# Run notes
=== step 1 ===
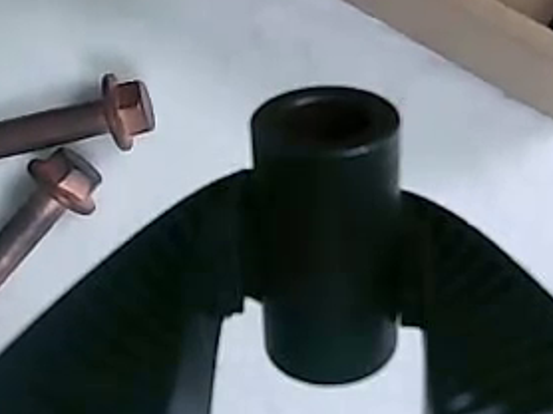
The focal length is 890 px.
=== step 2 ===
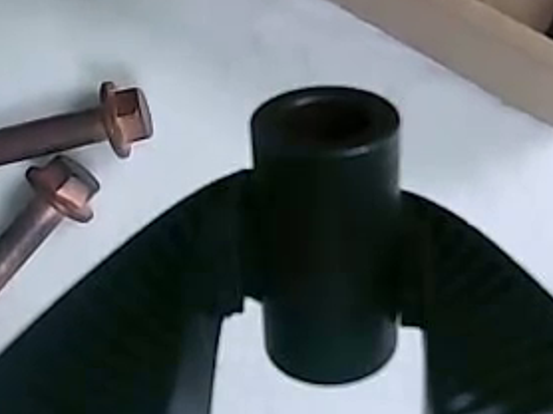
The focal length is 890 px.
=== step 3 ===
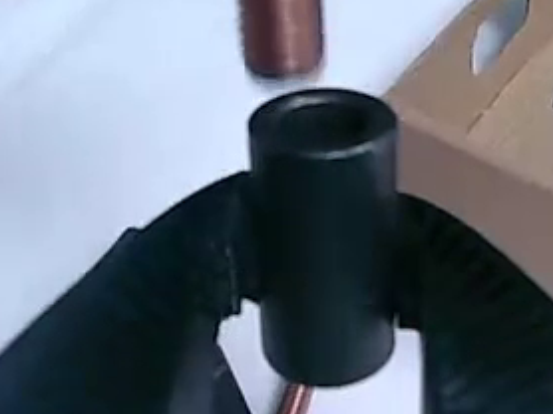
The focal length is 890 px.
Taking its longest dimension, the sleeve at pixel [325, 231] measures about 4.4 centimeters.
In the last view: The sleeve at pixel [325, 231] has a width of 2.0 centimeters.
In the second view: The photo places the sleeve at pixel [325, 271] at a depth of 12.3 centimeters.
